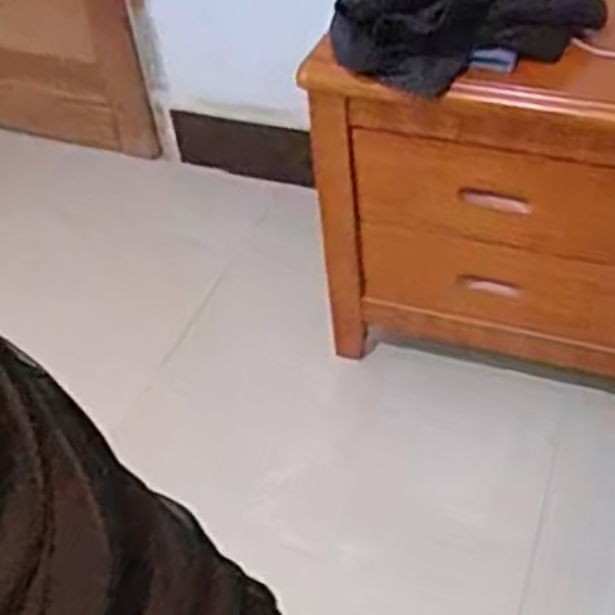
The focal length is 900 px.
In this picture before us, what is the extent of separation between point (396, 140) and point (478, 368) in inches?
16.35

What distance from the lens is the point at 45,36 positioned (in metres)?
1.799

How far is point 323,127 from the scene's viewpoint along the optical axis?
1.102m

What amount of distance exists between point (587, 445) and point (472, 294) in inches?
11.18

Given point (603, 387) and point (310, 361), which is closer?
point (603, 387)

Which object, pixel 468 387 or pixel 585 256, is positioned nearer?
pixel 585 256

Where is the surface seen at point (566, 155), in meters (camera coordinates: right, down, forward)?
(0.285, -0.167, 0.960)

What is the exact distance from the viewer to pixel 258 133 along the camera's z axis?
162.5 cm

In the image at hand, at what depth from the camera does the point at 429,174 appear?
1.061 meters

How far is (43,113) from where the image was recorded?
188.8 centimetres

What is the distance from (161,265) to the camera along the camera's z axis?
1743 millimetres

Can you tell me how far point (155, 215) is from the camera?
1.774 metres

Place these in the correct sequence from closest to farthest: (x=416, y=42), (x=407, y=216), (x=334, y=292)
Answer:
1. (x=416, y=42)
2. (x=407, y=216)
3. (x=334, y=292)

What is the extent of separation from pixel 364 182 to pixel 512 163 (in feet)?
0.672

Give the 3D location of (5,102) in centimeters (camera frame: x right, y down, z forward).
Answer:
(-61.9, -42.5, 189.6)

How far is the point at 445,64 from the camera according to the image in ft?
3.174

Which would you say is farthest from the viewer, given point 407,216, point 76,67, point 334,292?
point 76,67

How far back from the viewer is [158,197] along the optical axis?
1.783 metres

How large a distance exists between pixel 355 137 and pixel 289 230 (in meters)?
0.594

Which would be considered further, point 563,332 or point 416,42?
point 563,332

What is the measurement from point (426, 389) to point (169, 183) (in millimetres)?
719

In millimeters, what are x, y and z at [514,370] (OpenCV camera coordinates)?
(297, 90, 1268)

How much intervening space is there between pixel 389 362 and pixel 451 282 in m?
0.241
